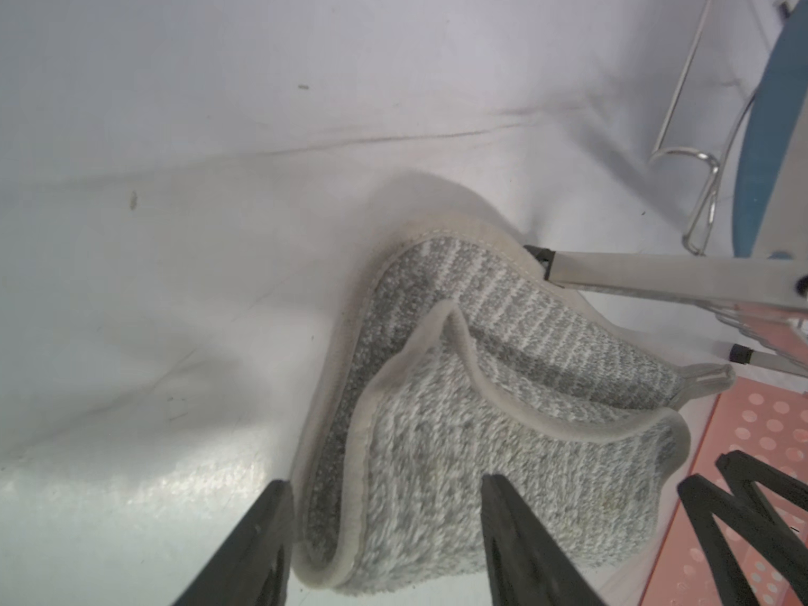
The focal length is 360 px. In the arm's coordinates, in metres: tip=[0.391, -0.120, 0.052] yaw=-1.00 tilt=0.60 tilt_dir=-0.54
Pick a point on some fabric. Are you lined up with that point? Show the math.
Fabric: pixel (479, 375)
Where the gripper would land if it went straight down: (317, 428)
Offset right in the picture ~ 0.057 m
Offset up in the picture ~ 0.012 m
Picture right, in the arm's axes = (cos(yaw), sin(yaw)) = (cos(-1.00), sin(-1.00)) = (0.540, -0.841)
Picture up, in the arm's axes = (-sin(yaw), cos(yaw)) = (0.841, 0.540)
Move = offset right * picture right + offset up * picture up = 0.057 * (0.540, -0.841) + 0.012 * (0.841, 0.540) = (0.041, -0.041) m
New position = tip + move = (0.391, -0.120) + (0.041, -0.041) = (0.432, -0.161) m
Distance to move = sqrt(0.041**2 + (-0.041)**2) = 0.058 m
Lined up (within 0.02 m)? 0.058 >= 0.02, so no
